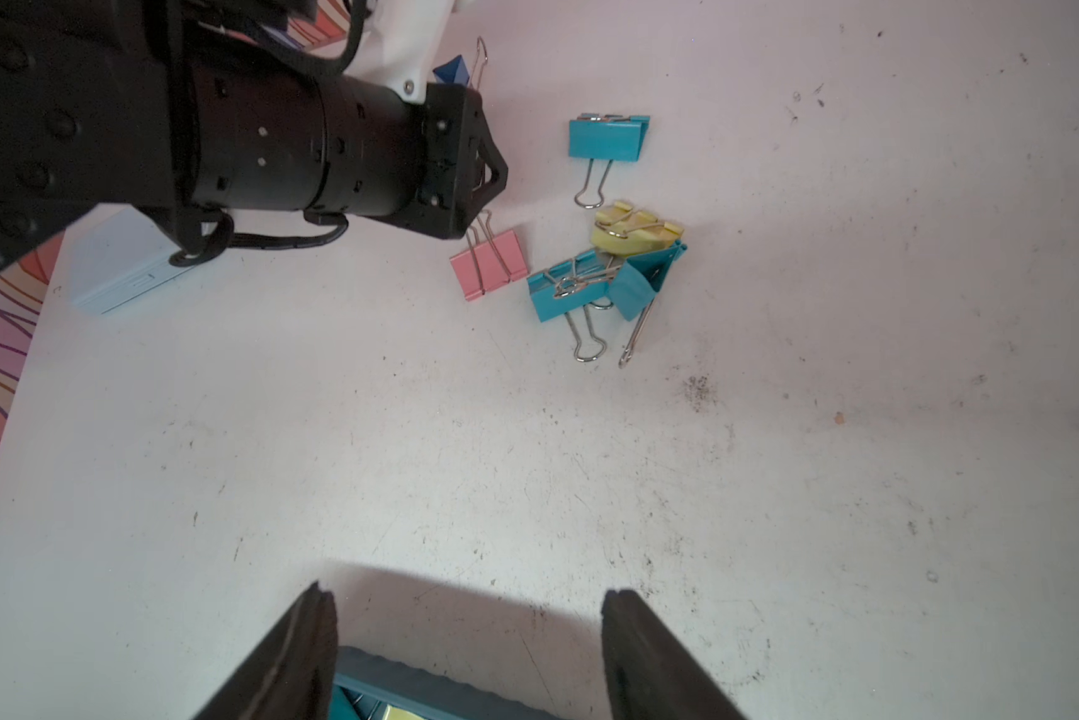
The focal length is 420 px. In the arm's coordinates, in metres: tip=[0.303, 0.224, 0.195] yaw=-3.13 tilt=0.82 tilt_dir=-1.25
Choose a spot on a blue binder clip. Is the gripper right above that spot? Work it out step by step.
Blue binder clip: pixel (604, 137)
Where the gripper would land: (573, 555)
Offset right in the image ~ 0.041 m
Offset up in the image ~ 0.263 m
Image right, in the arm's axes = (cos(yaw), sin(yaw)) = (cos(-3.13), sin(-3.13)) = (-1.000, -0.012)
Image up, in the arm's axes = (-sin(yaw), cos(yaw)) = (0.012, -1.000)
Move = offset right * image right + offset up * image up = 0.041 * (-1.000, -0.012) + 0.263 * (0.012, -1.000) = (-0.038, -0.263) m
New position = tip + move = (0.303, 0.224) + (-0.038, -0.263) = (0.265, -0.039) m
Length of the move = sqrt((-0.038)**2 + (-0.263)**2) = 0.266 m
Lined up (within 0.02 m)? 0.266 >= 0.02, so no
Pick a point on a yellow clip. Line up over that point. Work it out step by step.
Yellow clip: pixel (629, 231)
Where the gripper would land: (573, 555)
Offset right in the image ~ 0.050 m
Offset up in the image ~ 0.190 m
Image right, in the arm's axes = (cos(yaw), sin(yaw)) = (cos(-3.13), sin(-3.13)) = (-1.000, -0.012)
Image up, in the arm's axes = (-sin(yaw), cos(yaw)) = (0.012, -1.000)
Move = offset right * image right + offset up * image up = 0.050 * (-1.000, -0.012) + 0.190 * (0.012, -1.000) = (-0.048, -0.191) m
New position = tip + move = (0.303, 0.224) + (-0.048, -0.191) = (0.255, 0.033) m
Length of the move = sqrt((-0.048)**2 + (-0.191)**2) = 0.197 m
Lined up before the move (within 0.02 m)? 0.197 >= 0.02, so no
